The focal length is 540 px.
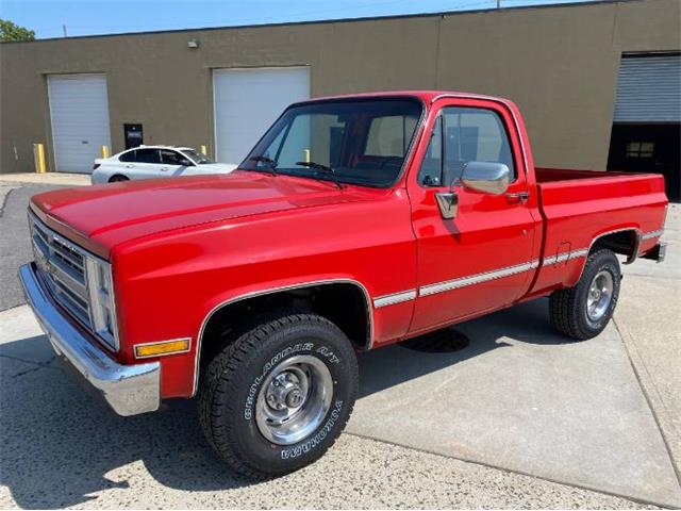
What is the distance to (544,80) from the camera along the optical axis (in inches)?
632

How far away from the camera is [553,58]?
52.0ft

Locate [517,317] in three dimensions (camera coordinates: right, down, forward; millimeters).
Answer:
(1800, 633, 5496)

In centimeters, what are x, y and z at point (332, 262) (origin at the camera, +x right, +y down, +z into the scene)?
(-4, 4, 277)

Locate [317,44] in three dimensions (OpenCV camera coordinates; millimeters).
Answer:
(-780, -7200, 18438)

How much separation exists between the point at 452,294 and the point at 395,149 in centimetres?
99

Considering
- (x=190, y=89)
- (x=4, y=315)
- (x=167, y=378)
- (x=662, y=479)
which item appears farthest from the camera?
(x=190, y=89)

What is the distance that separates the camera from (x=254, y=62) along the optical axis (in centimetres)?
1928

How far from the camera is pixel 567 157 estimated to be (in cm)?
1631

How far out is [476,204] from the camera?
3496 mm

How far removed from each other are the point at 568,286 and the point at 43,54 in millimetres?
24756

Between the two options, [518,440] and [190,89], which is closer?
[518,440]

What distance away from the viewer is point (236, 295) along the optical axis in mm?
2473

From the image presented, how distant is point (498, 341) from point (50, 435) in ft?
11.6

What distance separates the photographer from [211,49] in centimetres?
1983

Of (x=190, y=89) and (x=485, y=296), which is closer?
(x=485, y=296)

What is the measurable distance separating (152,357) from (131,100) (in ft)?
70.8

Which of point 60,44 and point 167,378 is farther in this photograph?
point 60,44

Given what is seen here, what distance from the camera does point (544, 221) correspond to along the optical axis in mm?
3939

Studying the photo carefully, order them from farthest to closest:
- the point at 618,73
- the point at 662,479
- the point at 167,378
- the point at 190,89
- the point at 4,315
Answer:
the point at 190,89, the point at 618,73, the point at 4,315, the point at 662,479, the point at 167,378

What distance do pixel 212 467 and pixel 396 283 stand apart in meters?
1.41

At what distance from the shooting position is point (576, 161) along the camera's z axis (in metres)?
16.2

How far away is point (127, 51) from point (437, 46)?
40.1ft
